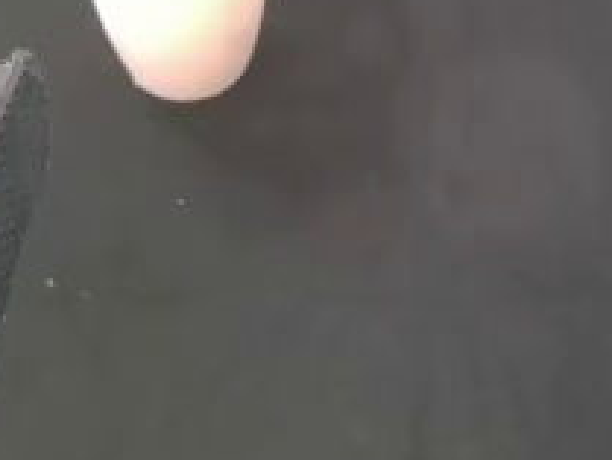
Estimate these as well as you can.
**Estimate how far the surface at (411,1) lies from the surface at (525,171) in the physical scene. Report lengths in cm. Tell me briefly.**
roughly 10.6cm

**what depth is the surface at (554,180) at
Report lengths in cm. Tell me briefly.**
Estimated at 38.0cm.

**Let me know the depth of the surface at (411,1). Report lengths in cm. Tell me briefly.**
Approximately 43.6cm.

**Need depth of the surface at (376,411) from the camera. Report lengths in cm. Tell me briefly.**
Depth: 32.7cm.

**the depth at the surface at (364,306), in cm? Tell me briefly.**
About 34.9cm.

